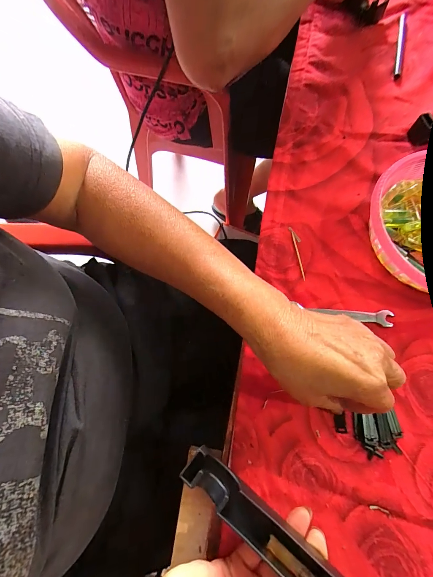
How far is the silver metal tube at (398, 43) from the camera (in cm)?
42.5
